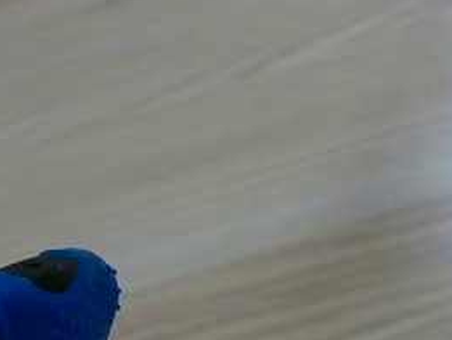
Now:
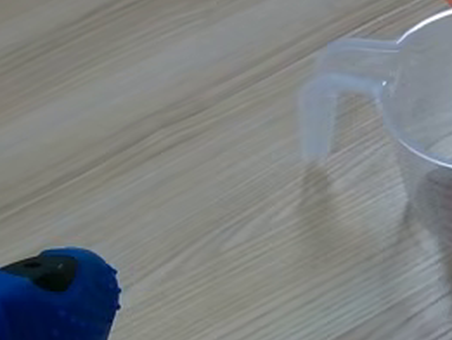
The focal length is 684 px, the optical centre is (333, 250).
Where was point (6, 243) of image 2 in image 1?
out of view
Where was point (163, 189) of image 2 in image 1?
out of view
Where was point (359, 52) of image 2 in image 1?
out of view
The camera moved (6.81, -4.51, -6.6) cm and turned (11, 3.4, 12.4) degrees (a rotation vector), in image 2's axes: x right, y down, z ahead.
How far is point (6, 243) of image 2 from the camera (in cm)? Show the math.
Same point in image 1: out of view, so can't triangulate
Depth: about 38.2 cm
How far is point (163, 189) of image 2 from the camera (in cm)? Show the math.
Same point in image 1: out of view, so can't triangulate
Depth: about 38.6 cm
